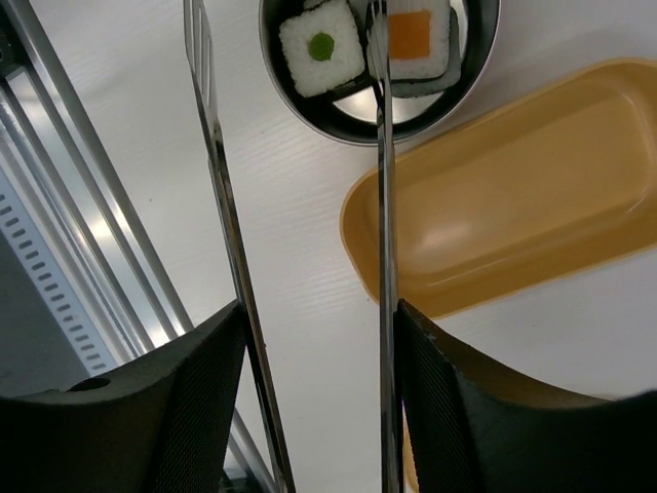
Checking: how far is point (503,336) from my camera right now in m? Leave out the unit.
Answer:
0.290
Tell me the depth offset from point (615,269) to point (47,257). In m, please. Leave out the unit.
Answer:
0.099
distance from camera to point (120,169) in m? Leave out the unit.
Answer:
0.316
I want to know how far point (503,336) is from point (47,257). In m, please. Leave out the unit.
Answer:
0.389
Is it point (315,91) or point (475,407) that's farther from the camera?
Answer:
point (315,91)
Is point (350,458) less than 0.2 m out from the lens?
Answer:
No.
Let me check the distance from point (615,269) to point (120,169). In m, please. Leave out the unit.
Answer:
0.363
